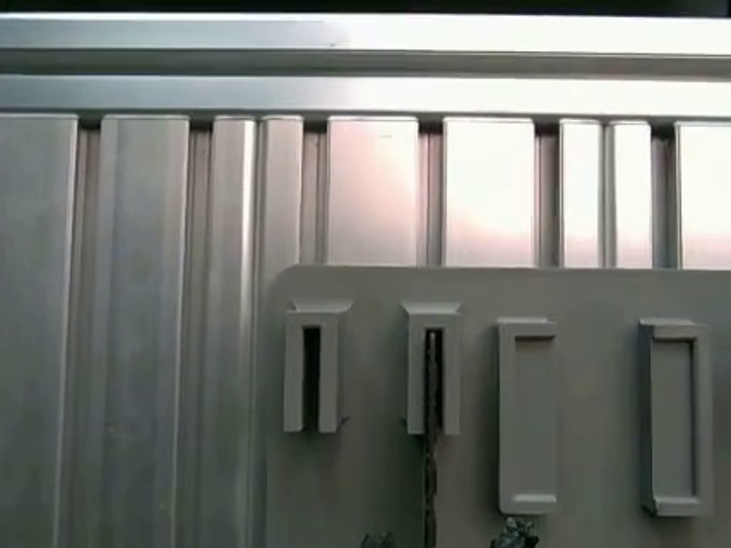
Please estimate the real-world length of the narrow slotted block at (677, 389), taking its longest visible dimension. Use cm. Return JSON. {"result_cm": 6.0}
